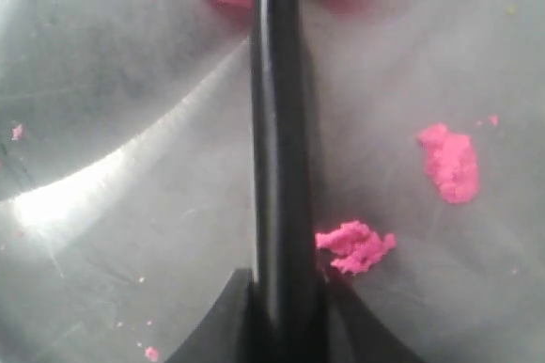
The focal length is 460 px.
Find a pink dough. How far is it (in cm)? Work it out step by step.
Location: (359, 248)
Edges: (348, 223), (367, 270)
Size in pixels = √((367 − 348)² + (270 − 223)²) = 51 px
Real size ≈ 1.4 cm
Depth = focal length × real size ÷ size in pixels = 460 × 1.4 ÷ 51 = 12.6 cm
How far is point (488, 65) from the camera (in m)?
0.123
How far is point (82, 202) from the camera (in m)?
0.141
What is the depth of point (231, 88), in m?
0.134
